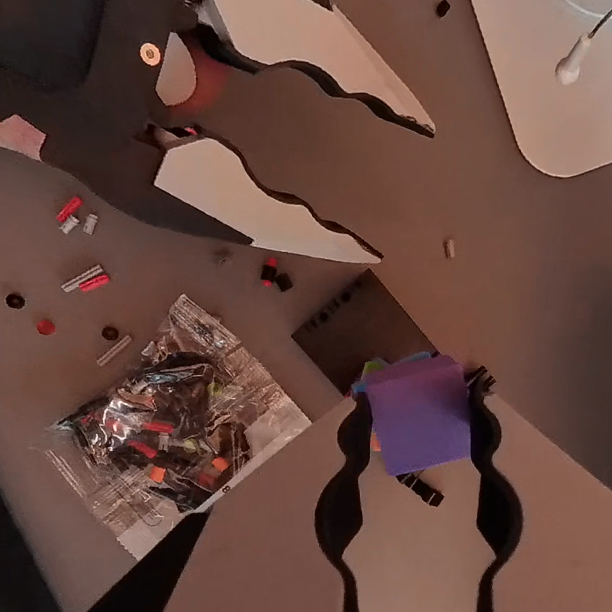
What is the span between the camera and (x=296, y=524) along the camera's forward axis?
0.086m

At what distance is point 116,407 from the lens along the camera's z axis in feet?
1.105

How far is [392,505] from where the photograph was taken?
12.86 inches

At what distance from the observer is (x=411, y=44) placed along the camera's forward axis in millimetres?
361

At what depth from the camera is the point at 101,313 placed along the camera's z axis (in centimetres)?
35.5

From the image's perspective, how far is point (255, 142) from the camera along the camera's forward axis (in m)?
0.360

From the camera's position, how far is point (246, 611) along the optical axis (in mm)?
71

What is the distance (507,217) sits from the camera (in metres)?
0.344
